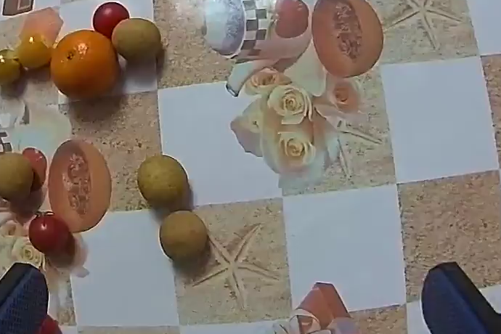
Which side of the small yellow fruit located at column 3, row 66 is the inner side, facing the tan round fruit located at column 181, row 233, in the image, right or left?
right

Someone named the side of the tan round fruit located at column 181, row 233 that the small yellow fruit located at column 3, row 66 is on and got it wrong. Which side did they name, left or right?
right

